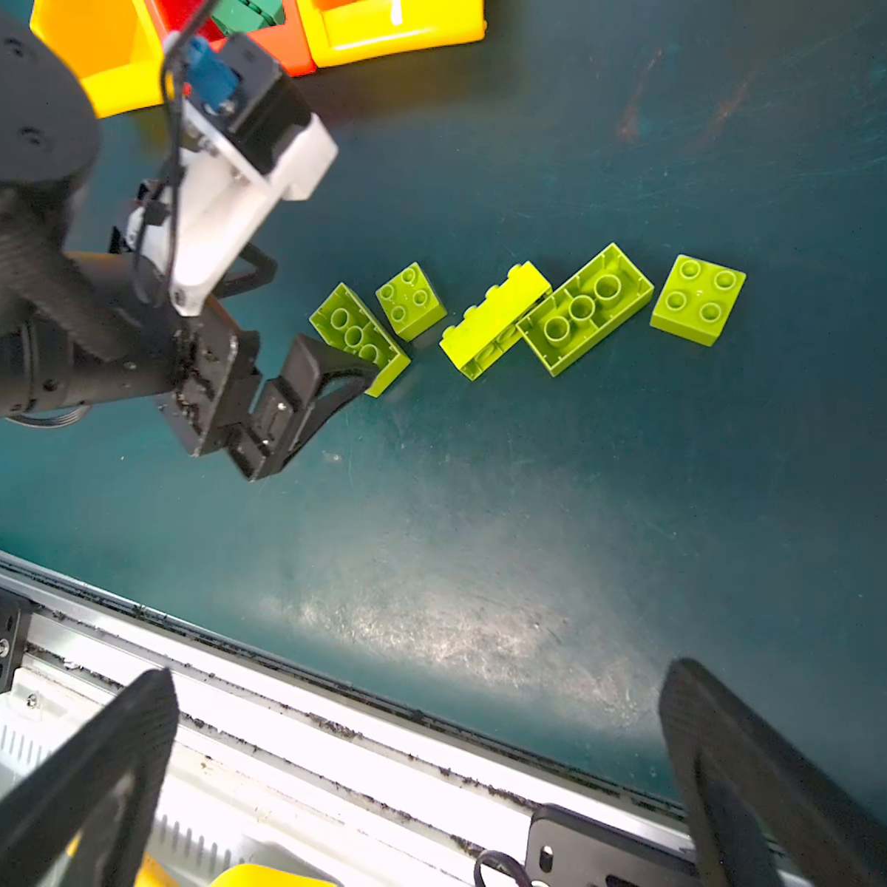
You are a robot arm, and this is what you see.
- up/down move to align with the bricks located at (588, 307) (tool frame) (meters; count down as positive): -0.02
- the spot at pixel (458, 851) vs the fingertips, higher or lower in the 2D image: lower
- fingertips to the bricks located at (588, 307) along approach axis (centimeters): 21
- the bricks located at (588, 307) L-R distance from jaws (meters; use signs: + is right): +0.10
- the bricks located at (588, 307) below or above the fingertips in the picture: above
